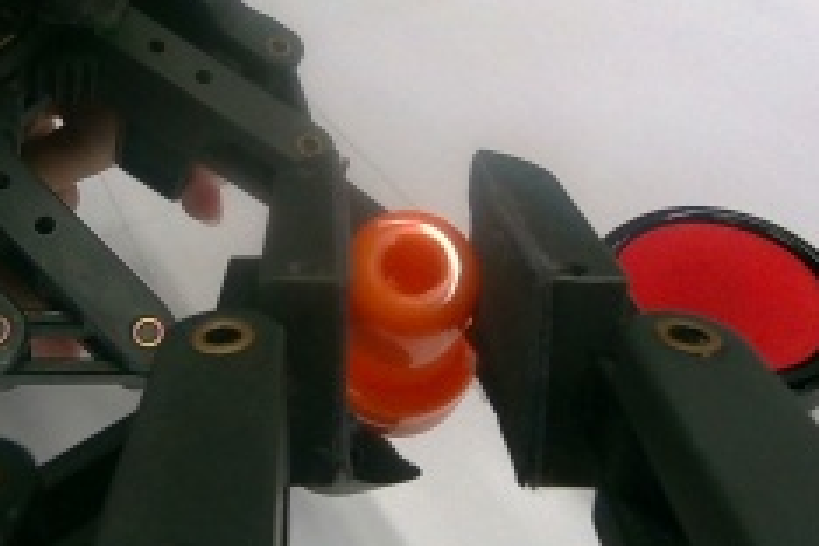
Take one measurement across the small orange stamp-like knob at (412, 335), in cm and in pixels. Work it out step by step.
True span ≈ 2.9 cm
Opposite edges: (409, 433), (417, 212)
Apparent span = √((417 − 409)² + (433 − 212)²) = 221 px
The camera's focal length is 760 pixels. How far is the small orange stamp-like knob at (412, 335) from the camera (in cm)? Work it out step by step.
Depth = focal length × true span ÷ apparent span = 760 × 2.9 ÷ 221 = 10.0 cm
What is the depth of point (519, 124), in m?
0.301
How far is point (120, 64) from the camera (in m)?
0.135
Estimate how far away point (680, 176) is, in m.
0.263
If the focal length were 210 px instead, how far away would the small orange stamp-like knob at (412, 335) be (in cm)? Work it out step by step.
Depth = focal length × true span ÷ apparent span = 210 × 2.9 ÷ 221 = 2.8 cm
